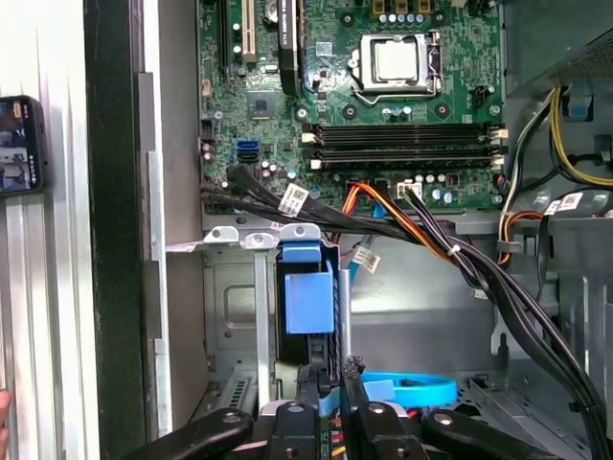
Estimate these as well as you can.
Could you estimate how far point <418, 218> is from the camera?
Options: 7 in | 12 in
12 in

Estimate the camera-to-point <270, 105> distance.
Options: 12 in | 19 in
12 in

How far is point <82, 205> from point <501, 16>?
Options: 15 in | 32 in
15 in

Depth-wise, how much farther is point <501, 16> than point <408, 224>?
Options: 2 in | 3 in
2 in

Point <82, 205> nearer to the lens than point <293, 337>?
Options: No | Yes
No

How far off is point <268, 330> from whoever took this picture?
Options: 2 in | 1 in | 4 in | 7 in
7 in

